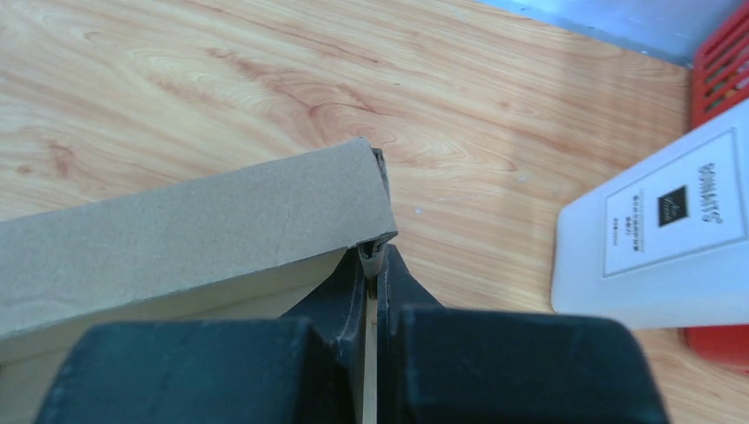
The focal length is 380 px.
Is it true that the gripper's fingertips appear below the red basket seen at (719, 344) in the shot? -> No.
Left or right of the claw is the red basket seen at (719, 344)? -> Right, that's it.
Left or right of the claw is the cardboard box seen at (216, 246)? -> Left, that's it.
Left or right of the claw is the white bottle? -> Right, that's it.
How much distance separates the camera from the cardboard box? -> 9.9 cm.
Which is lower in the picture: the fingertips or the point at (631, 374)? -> The point at (631, 374) is lower in the picture.
